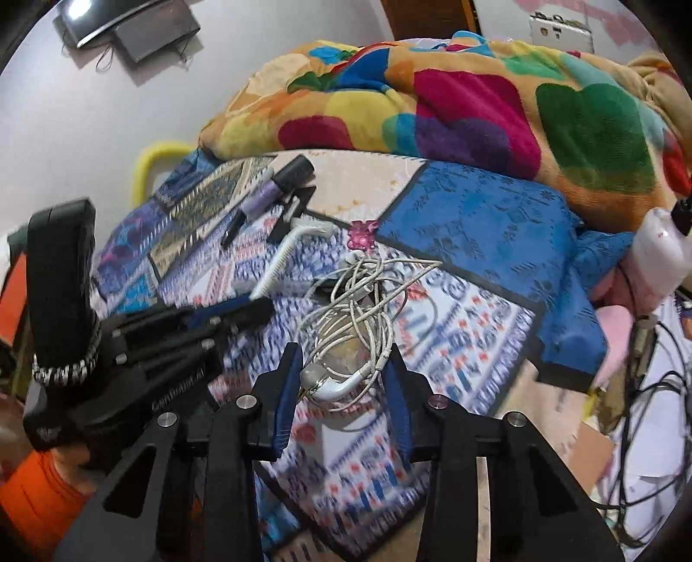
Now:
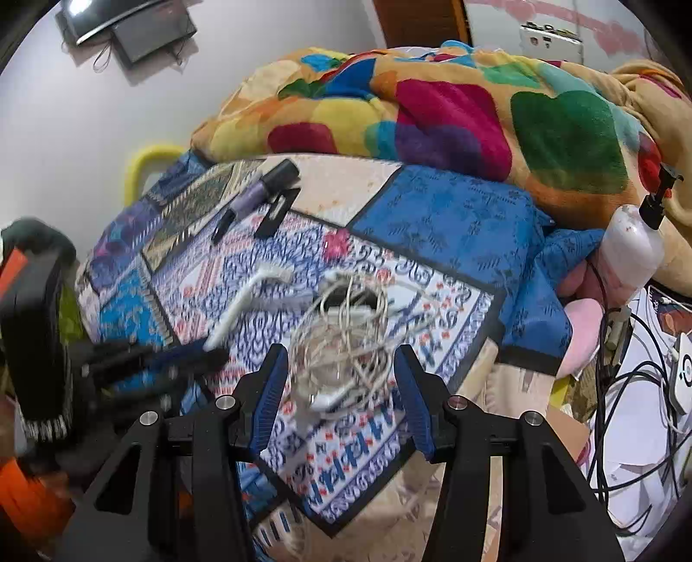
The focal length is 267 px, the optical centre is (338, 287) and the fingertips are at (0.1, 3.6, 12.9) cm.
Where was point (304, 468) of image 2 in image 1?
[327, 500]
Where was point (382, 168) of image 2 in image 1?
[405, 164]
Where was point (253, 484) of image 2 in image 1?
[272, 514]
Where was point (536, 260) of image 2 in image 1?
[571, 267]
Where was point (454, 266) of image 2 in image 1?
[490, 278]
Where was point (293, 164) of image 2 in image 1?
[307, 160]
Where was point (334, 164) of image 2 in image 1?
[352, 161]
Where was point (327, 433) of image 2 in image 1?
[353, 465]
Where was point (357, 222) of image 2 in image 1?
[382, 226]
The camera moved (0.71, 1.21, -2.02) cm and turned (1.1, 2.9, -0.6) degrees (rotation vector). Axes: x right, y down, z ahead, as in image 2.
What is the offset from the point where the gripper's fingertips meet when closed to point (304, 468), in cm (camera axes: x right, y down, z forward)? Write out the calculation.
Match in image 1: (327, 500)
Lens distortion: too large to triangulate
Depth ≈ 12.5 cm
Right of the camera ≈ -1.9 cm
Down from the camera ≈ 10.3 cm
From the fingertips = (right, down, depth) - fingertips = (-1.9, 10.3, 12.5) - (0.1, 3.6, 12.9) = (-2.0, 6.7, -0.4) cm
Between the fingers? no
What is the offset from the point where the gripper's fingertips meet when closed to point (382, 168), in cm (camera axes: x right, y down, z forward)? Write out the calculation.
Match in image 1: (405, 164)
Lens distortion: too large to triangulate
Depth ≈ 25.3 cm
Right of the camera ≈ 4.6 cm
Down from the camera ≈ -12.2 cm
From the fingertips = (right, down, depth) - fingertips = (4.6, -12.2, 25.3) - (0.1, 3.6, 12.9) = (4.5, -15.8, 12.4) cm
Between the fingers? no
